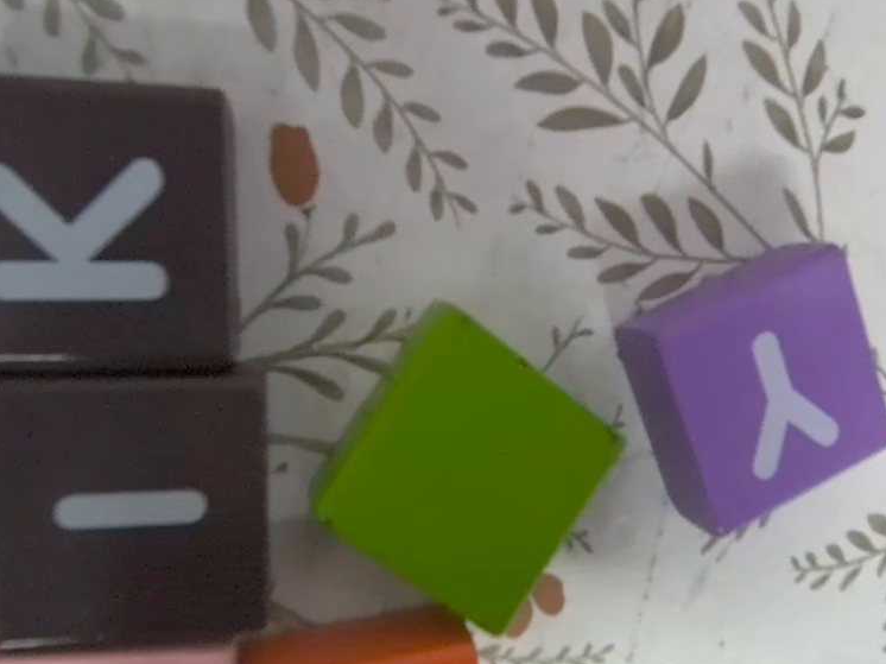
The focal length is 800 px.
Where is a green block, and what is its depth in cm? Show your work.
Position in the image: (466, 465)
Opposite edges: (397, 572), (533, 368)
Apparent size = √((533 - 397)² + (572 - 368)²) = 245 px
Real size ≈ 3.0 cm
Distance = focal length · real size / apparent size = 800 · 3.0 / 245 = 9.8 cm
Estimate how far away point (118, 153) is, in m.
0.088
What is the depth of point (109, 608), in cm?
9.3
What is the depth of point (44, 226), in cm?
8.7
